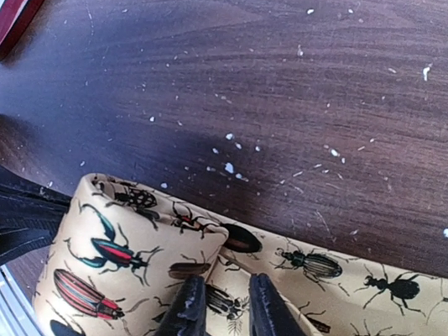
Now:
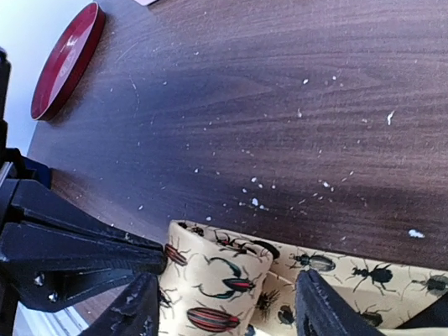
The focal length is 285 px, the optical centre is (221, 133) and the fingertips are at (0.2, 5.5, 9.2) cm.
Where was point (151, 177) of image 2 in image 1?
[97, 125]
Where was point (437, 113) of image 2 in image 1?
out of view
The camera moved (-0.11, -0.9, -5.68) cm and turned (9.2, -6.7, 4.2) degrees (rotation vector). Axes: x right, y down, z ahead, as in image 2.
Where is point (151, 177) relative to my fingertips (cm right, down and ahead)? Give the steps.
Match in image 1: (97, 125)
Lens distortion: too large to triangulate
Estimated depth ≈ 25.8 cm
Right of the camera ≈ -6.6 cm
Down from the camera ≈ 4.1 cm
From the fingertips = (right, down, depth) − fingertips = (-6.6, 4.1, 25.8) − (0.2, 5.5, 9.2) = (-6.8, -1.4, 16.6) cm
Between the fingers? no
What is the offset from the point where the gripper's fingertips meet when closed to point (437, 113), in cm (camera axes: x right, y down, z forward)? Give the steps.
Match in image 1: out of view, so can't triangulate
Estimated depth ≈ 13.2 cm
Right of the camera ≈ 12.5 cm
Down from the camera ≈ -1.1 cm
From the fingertips = (right, down, depth) − fingertips = (12.5, -1.1, 13.2) − (0.2, 5.5, 9.2) = (12.3, -6.6, 4.0) cm
Between the fingers? no
